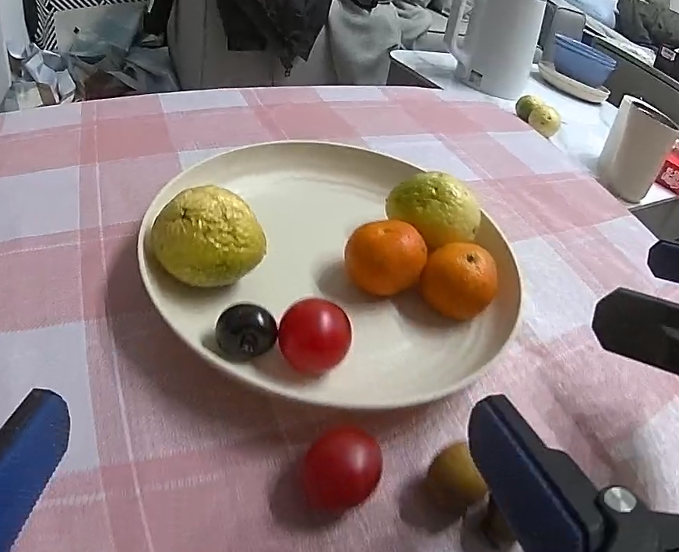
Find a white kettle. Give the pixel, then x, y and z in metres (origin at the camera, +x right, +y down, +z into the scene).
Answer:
[495, 36], at (0.348, -0.496, 0.893)

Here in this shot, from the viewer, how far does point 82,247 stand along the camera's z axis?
0.284 meters

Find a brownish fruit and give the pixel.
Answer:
(456,476)

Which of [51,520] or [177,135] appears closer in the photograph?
[51,520]

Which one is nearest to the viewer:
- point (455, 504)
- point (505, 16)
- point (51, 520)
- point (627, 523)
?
point (627, 523)

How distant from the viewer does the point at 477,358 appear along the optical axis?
0.256 m

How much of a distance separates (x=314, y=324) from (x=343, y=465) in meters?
0.071

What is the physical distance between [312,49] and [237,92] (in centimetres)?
89.1

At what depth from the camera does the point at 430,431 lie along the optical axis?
23.4cm

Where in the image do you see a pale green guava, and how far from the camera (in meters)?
[434,209], 0.295 meters

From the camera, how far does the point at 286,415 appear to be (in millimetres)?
228

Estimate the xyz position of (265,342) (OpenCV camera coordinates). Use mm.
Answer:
(-36, 33, 234)

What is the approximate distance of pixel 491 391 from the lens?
260 mm

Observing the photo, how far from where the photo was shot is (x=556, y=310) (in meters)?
0.321

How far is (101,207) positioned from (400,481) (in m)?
0.273

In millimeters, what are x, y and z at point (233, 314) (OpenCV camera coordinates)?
(-51, 19, 231)

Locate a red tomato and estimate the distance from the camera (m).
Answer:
[314, 334], 0.227 m

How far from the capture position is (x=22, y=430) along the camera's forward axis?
8.3 centimetres

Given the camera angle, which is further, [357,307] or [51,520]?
[357,307]

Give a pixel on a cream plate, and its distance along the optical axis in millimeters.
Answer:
(328, 161), 374 millimeters

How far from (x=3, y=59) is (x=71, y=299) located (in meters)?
1.449

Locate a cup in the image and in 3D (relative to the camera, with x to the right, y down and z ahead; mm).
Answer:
[635, 145], at (518, -211, 689)

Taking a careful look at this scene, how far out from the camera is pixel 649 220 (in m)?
0.801
